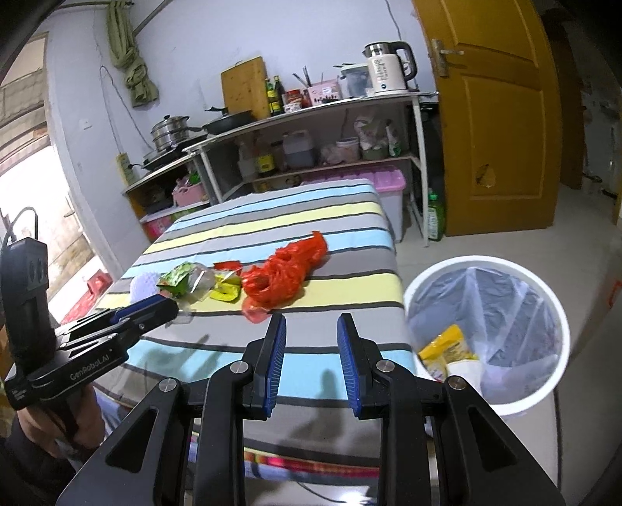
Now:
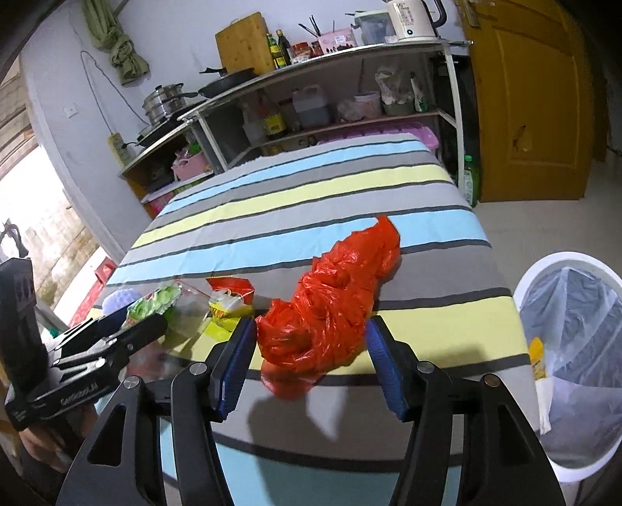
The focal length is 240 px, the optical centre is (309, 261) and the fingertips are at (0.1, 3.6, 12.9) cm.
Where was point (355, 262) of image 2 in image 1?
[295, 251]
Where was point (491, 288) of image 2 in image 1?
[379, 269]
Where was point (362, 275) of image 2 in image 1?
[299, 258]
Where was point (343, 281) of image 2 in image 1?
[286, 257]
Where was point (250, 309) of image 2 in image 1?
[239, 278]
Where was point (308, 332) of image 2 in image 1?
[267, 276]
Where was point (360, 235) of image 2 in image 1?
[301, 240]
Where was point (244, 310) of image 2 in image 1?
[236, 279]
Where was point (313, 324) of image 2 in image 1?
[270, 273]
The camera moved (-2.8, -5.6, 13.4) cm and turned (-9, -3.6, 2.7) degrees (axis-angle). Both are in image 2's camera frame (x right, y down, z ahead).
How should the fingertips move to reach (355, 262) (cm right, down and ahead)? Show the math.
Match in image 1: (295, 251)
Lens distortion: small
With the camera's turn undone = (295, 251) rotated by (9, 3.6, -2.7) degrees = (309, 213)
Parallax in y = 213 - 262 = -49 px
Pixels from centre = 213 - 261 = -48 px
Depth = (focal length * move down - pixels from centre * move ahead) / parallax = (240 * (-5.6) - (-48) * 13.4) / (-49) = (-1344 - (-643.2)) / (-49) = -700.8 / (-49) = 14.3 cm
Right of the camera = (x - centre x) * depth / focal length = (355 - 309) * 14.3 / 240 = 2.7 cm
Down from the camera = (y - centre y) * depth / focal length = (262 - 261) * 14.3 / 240 = 0.1 cm
Offset = (right, down, depth) - fingertips = (2.7, 0.1, 14.3) - (0.1, 3.6, 12.9) = (2.6, -3.5, 1.4) cm
Between the fingers? no
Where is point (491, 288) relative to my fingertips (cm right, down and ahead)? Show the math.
Match in image 1: (379, 269)
Lens distortion: too large to triangulate
Depth ~ 13.1 cm
Right of the camera ~ 12.7 cm
Down from the camera ~ 1.9 cm
Offset = (right, down, depth) - fingertips = (12.7, 1.9, 13.1) - (0.1, 3.6, 12.9) = (12.6, -1.7, 0.2) cm
Between the fingers? no
